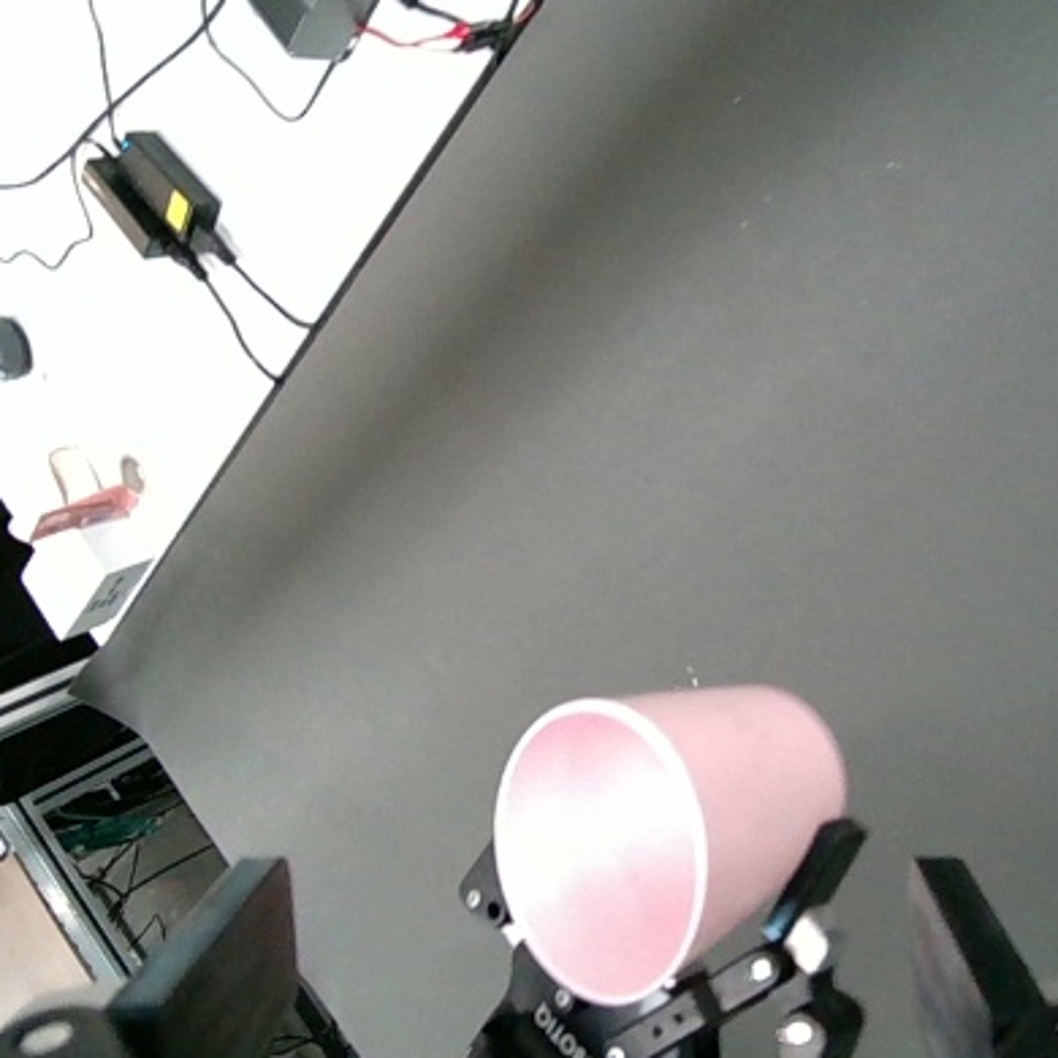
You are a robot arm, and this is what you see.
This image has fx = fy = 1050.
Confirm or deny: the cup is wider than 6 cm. yes
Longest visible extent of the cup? 11.8 cm, roughly.
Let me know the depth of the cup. Estimated at 34.6 cm.
